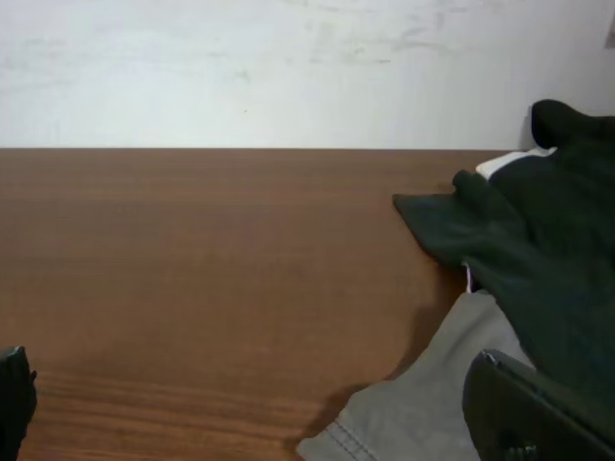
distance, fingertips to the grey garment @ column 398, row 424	20 centimetres
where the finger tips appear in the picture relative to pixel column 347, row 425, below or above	above
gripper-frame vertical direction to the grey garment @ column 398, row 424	down
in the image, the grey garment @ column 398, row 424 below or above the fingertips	below
